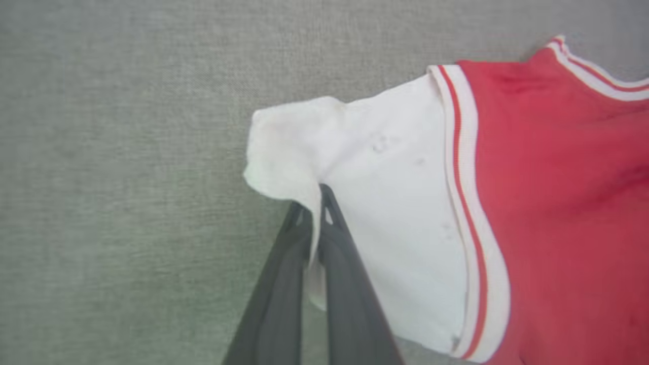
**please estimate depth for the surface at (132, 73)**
Roughly 4.5 in.

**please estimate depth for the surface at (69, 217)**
Roughly 4.0 in.

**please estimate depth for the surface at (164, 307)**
Roughly 4.1 in.

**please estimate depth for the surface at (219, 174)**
Roughly 4.5 in.

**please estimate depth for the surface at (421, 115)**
Roughly 5.2 in.

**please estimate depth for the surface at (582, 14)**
Roughly 6.7 in.

